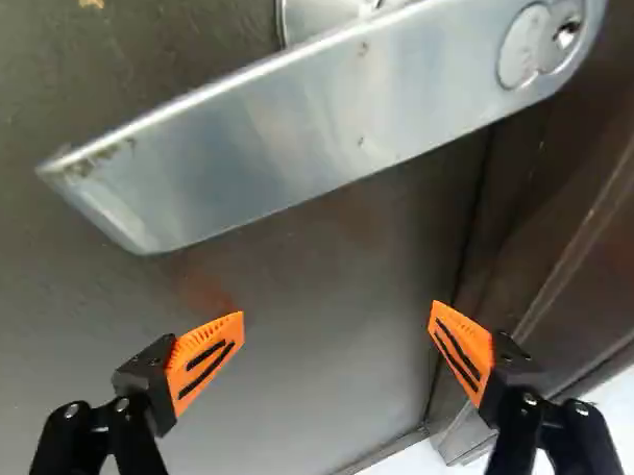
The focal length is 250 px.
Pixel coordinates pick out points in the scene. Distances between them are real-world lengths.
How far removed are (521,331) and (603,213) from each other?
12.7 cm

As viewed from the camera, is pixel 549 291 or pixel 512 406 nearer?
pixel 512 406

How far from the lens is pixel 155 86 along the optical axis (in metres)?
0.09

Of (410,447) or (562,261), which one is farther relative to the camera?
(410,447)

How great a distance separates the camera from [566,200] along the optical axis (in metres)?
0.13

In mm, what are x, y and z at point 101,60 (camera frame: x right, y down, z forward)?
(-65, -54, 80)

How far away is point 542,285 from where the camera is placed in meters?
0.16

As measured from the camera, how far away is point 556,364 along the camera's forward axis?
0.18 meters

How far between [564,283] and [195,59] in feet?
0.75

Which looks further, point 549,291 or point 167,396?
point 549,291

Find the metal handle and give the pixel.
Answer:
(301, 132)

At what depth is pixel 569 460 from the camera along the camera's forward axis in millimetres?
83

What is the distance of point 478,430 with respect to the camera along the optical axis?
0.39 m

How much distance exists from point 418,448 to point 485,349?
909 millimetres

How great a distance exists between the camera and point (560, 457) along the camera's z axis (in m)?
0.09

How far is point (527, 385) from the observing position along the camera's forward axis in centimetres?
10.5

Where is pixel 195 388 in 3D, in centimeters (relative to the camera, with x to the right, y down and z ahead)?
(-6.5, 8.0, 13.0)

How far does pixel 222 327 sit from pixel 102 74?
13.1 centimetres
